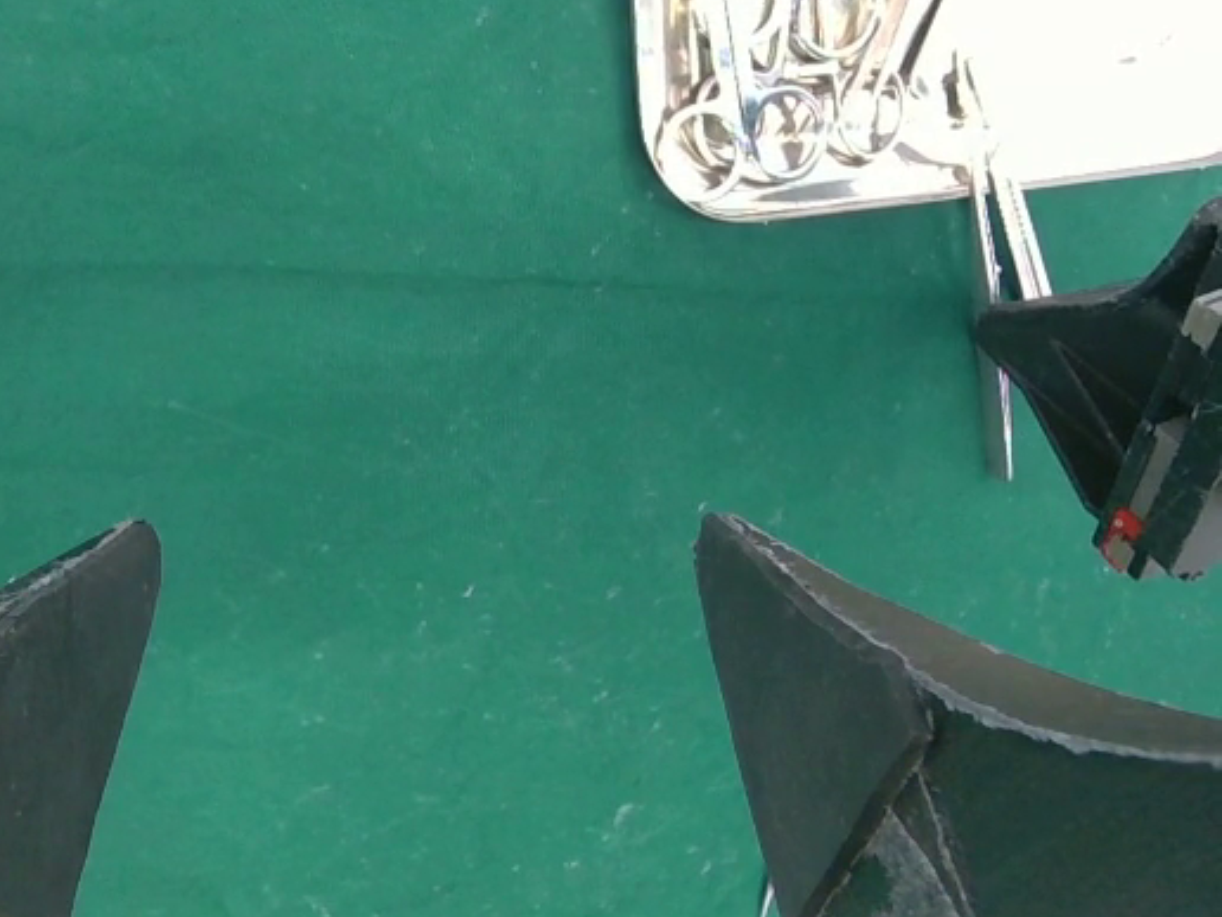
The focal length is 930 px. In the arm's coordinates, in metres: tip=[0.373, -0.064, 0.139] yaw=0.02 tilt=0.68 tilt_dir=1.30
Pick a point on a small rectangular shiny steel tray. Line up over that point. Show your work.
Small rectangular shiny steel tray: pixel (1104, 39)
Going straight down, the gripper lands at: (349, 381)
Gap right in the image: about 0.251 m
Gap up in the image: about 0.105 m
Image right, in the arm's axes = (cos(yaw), sin(yaw)) = (cos(0.02), sin(0.02)) = (1.000, 0.020)
Image up, in the arm's axes = (-sin(yaw), cos(yaw)) = (-0.020, 1.000)
Move = gap right * image right + gap up * image up = 0.251 * (1.000, 0.020) + 0.105 * (-0.020, 1.000) = (0.249, 0.110) m
New position = tip + move = (0.373, -0.064) + (0.249, 0.110) = (0.622, 0.046) m
Length of the move = sqrt(0.249^2 + 0.110^2) = 0.272 m
Lined up before the move (within 0.02 m)? 0.272 >= 0.02, so no
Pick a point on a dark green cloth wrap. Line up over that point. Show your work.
Dark green cloth wrap: pixel (299, 157)
Going straight down, the gripper lands at: (349, 381)
Gap right in the image: about -0.012 m
Gap up in the image: about 0.062 m
Image right, in the arm's axes = (cos(yaw), sin(yaw)) = (cos(0.02), sin(0.02)) = (1.000, 0.020)
Image up, in the arm's axes = (-sin(yaw), cos(yaw)) = (-0.020, 1.000)
Move = gap right * image right + gap up * image up = -0.012 * (1.000, 0.020) + 0.062 * (-0.020, 1.000) = (-0.013, 0.062) m
New position = tip + move = (0.373, -0.064) + (-0.013, 0.062) = (0.360, -0.002) m
Length of the move = sqrt((-0.013)^2 + 0.062^2) = 0.063 m
Lined up before the move (within 0.02 m)? 0.063 >= 0.02, so no
